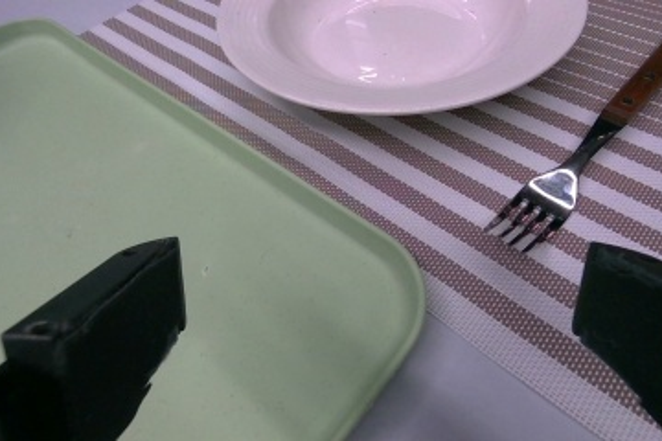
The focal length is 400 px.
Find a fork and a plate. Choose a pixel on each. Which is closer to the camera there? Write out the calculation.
Fork: pixel (583, 157), depth: about 19.2 cm
Plate: pixel (390, 46), depth: about 25.0 cm
Depths: 19.2 < 25.0
Closer: fork
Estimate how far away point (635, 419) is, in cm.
13.6
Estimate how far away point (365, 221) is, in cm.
17.4
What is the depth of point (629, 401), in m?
0.14
